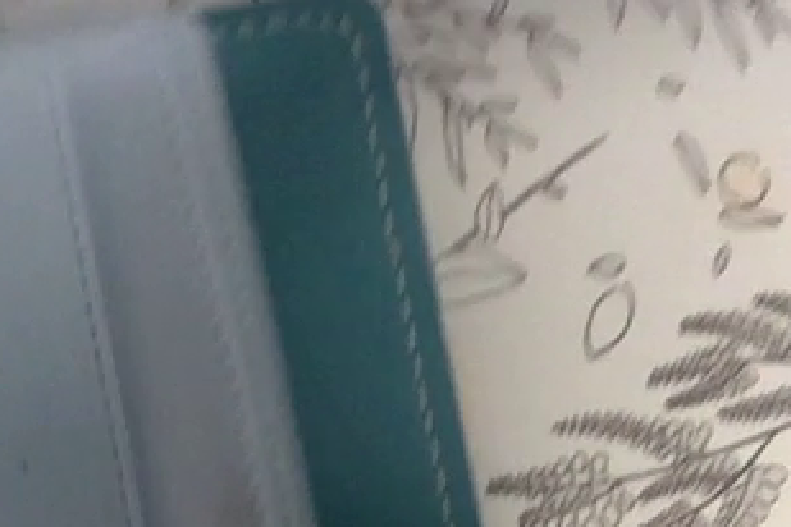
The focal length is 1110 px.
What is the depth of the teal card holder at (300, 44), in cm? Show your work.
Real size ≈ 1.7 cm
Edge pixels: (312, 500), (468, 468)
Size in the image = sqrt((468 - 312)^2 + (500 - 468)^2) = 159 px
Distance from the camera = focal length * real size / size in the image = 1110 * 1.7 / 159 = 11.9 cm
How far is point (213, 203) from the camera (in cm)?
11.6
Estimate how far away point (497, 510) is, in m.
0.126
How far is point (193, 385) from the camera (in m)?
0.116
